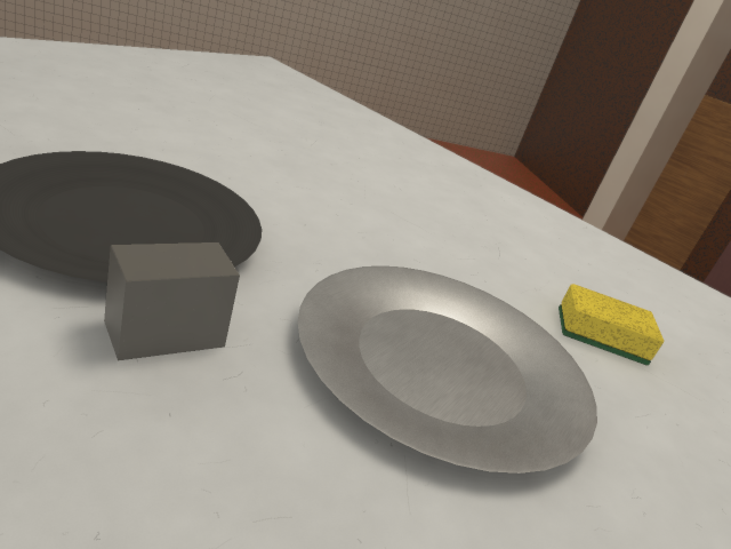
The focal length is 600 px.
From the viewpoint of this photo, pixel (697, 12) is 168.8 centimeters away.
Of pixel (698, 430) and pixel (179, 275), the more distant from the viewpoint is pixel (698, 430).
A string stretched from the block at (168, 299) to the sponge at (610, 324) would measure 41.2 centimeters.
